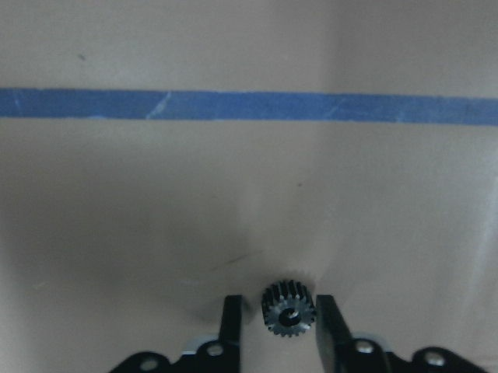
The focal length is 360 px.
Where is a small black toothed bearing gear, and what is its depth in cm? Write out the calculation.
Position in the image: (288, 306)
Edge pixels: (263, 313), (313, 303)
Size in the image = sqrt((313 - 263)^2 + (313 - 303)^2) = 51 px
Real size ≈ 2.1 cm
Distance = focal length * real size / size in the image = 360 * 2.1 / 51 = 14.8 cm
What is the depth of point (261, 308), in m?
0.16
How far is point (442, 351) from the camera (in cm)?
10.5
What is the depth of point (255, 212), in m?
0.14
